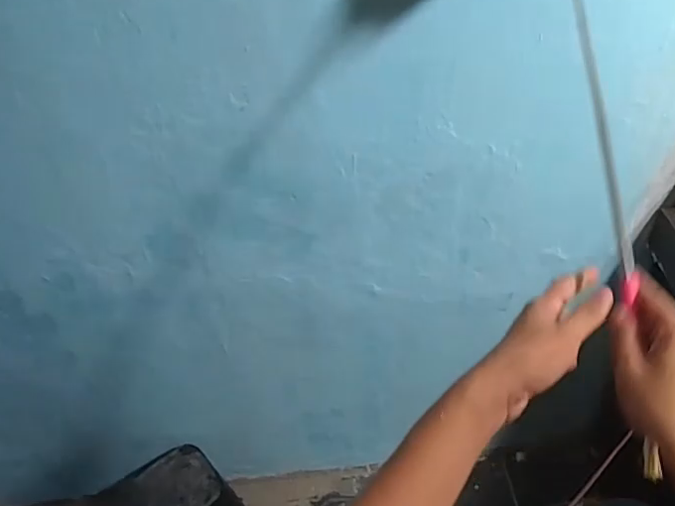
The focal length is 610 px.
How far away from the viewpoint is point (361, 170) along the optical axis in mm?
1019

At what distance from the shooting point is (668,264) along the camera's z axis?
1.052 m

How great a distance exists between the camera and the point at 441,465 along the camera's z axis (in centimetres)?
38.3

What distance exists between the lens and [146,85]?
2.947ft

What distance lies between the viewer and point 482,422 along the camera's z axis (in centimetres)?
39.5

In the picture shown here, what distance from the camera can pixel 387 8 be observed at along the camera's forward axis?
0.833 meters

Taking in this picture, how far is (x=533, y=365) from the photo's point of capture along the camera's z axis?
39.3 cm

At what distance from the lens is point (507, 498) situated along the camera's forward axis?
150.5 cm
